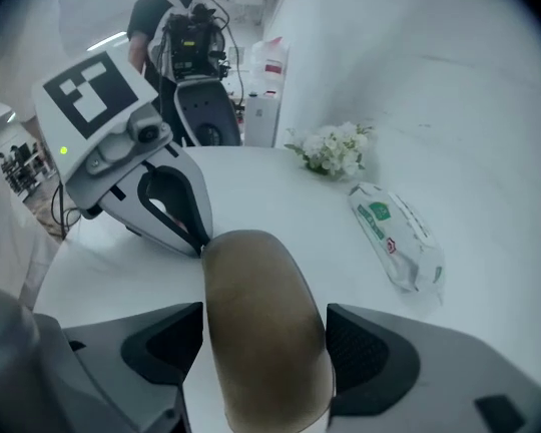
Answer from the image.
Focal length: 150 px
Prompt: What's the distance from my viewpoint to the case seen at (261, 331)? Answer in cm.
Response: Roughly 6.1 cm from the viewpoint.

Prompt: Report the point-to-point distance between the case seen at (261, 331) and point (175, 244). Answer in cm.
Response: 10.3 cm

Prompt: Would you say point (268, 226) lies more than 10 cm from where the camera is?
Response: yes

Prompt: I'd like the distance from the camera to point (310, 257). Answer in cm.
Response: About 17.5 cm.

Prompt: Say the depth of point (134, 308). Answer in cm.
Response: Roughly 10.2 cm from the viewpoint.

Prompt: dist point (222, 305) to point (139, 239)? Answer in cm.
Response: About 16.6 cm.

